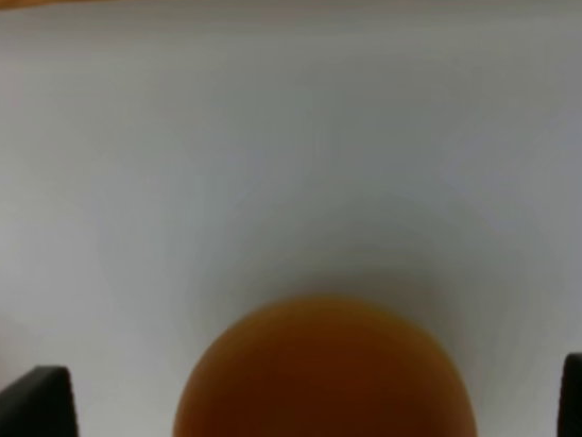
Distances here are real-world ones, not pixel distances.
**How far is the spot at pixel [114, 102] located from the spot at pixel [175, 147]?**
About 2.1 centimeters apart.

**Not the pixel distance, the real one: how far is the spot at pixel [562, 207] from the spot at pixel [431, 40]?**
My estimate is 5.8 centimeters.

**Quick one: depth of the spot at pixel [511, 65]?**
17.6 centimeters or so.

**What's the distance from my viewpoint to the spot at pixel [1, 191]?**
I'd estimate 18.1 centimeters.

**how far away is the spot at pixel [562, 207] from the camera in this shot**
Close to 17.4 centimeters.

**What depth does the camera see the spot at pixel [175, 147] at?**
17.9 centimeters from the camera.

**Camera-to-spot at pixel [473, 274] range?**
Somewhere near 17.5 centimeters.

